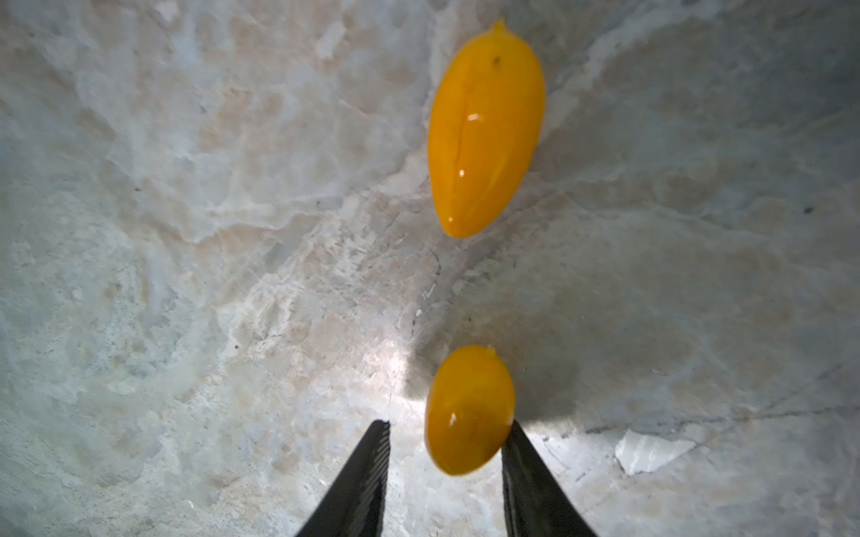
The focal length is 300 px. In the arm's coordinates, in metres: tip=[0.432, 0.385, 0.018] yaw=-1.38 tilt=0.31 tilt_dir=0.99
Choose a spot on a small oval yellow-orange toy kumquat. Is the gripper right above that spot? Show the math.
Small oval yellow-orange toy kumquat: pixel (470, 399)
Where the gripper would land: (438, 437)
Offset right in the picture ≈ 0.011 m
Offset up in the picture ≈ 0.021 m
Picture right, in the arm's axes = (cos(yaw), sin(yaw)) = (cos(-1.38), sin(-1.38)) = (0.190, -0.982)
Picture up, in the arm's axes = (-sin(yaw), cos(yaw)) = (0.982, 0.190)
Move = offset right × picture right + offset up × picture up = 0.011 × (0.190, -0.982) + 0.021 × (0.982, 0.190) = (0.023, -0.007) m
Goal = tip + move = (0.432, 0.385) + (0.023, -0.007) = (0.455, 0.378) m
Length of the move = √(0.023² + (-0.007)²) = 0.024 m
Lined up (within 0.02 m)? 0.024 ≥ 0.02, so no
